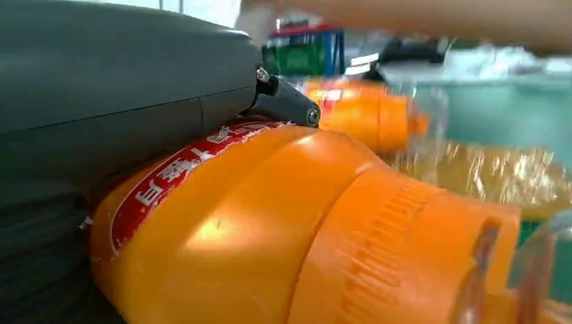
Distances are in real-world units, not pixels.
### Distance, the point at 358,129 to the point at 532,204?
0.146 m

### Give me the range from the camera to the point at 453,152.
0.305 m

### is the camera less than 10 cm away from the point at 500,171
No

